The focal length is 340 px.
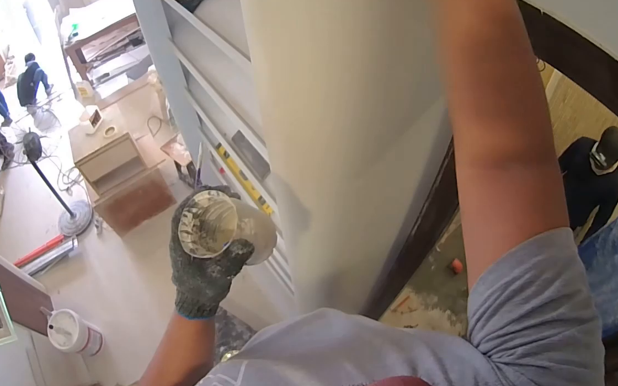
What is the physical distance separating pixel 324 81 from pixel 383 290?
3.919 ft

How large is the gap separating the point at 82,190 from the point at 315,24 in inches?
111.29

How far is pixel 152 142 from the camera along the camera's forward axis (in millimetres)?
2314

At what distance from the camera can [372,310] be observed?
1.634 metres

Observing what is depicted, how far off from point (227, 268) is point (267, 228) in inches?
3.04

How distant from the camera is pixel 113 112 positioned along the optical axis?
1922 mm

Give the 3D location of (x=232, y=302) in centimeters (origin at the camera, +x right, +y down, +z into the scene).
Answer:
(-48.5, 72.2, 207.6)

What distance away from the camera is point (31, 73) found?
2.719m

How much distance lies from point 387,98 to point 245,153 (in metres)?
0.775

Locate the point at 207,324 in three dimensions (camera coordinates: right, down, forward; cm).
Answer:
(-12.9, 17.6, 40.7)

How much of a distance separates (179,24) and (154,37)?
0.118m

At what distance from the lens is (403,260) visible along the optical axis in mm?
1179

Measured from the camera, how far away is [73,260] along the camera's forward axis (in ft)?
7.096

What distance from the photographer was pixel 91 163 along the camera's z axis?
181.8cm

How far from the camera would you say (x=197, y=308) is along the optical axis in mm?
384

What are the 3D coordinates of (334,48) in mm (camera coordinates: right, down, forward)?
(30, -156, 343)

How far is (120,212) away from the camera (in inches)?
85.34
